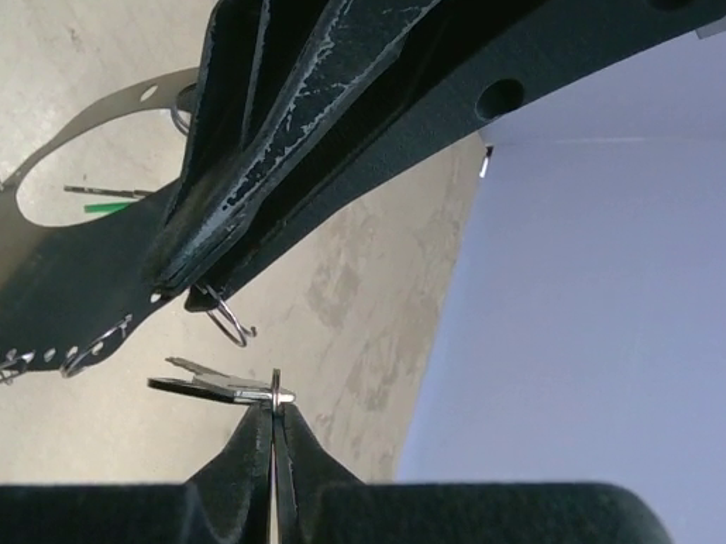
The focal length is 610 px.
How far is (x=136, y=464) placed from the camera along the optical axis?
1.424 feet

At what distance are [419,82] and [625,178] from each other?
33.03 inches

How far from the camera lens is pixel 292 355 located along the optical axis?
1.925 feet

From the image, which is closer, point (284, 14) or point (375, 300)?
point (284, 14)

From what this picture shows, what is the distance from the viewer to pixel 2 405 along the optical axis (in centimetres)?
34.3

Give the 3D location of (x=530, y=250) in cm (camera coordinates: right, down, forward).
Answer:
(23.0, -3.1, 89.6)

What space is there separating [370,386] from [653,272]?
15.16 inches

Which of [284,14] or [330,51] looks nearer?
[330,51]

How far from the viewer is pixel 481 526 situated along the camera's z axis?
34mm

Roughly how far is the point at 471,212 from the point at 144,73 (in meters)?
0.637

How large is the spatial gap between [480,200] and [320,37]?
0.877m

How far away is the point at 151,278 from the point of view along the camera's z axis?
129 millimetres

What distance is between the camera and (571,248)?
0.870m

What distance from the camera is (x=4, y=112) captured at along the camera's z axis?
0.332m

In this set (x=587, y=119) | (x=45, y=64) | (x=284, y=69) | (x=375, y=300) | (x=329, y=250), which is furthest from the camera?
(x=587, y=119)

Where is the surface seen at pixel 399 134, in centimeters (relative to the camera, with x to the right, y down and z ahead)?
(0.7, -2.8, 12.7)

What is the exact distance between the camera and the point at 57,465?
378mm
